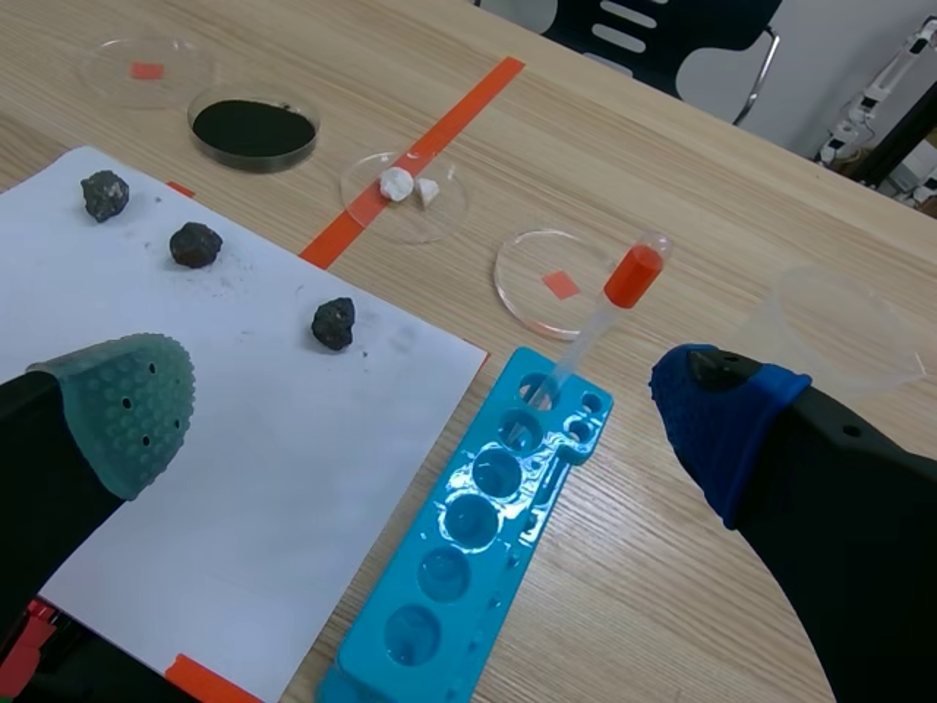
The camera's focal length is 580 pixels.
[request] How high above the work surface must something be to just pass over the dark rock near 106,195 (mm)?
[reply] 21 millimeters.
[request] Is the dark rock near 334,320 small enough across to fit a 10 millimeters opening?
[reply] No.
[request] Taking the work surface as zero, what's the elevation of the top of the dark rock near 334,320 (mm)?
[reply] 19 millimeters.
